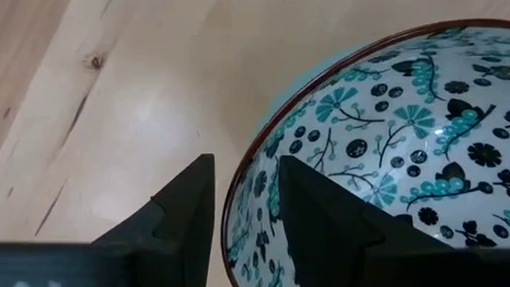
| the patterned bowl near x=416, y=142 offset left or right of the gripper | right 7.0 cm |
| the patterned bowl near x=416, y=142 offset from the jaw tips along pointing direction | 3.6 cm |
